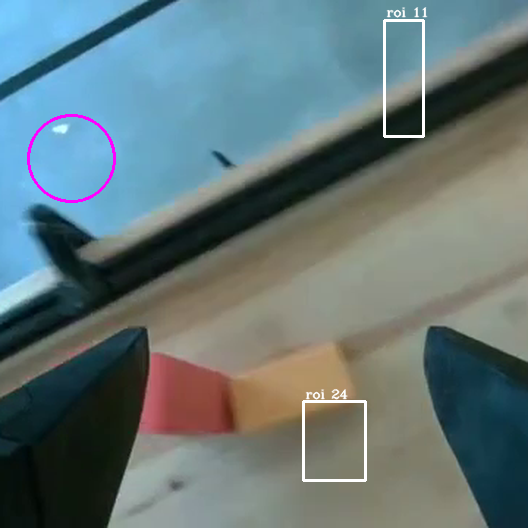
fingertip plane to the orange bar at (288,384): 11.0 centimeters.
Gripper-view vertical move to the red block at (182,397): Down.
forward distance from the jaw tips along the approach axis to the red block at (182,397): 6.7 centimeters.
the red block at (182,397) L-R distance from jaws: 3.7 centimeters to the left.
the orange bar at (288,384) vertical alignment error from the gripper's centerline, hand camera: 8.3 centimeters down.
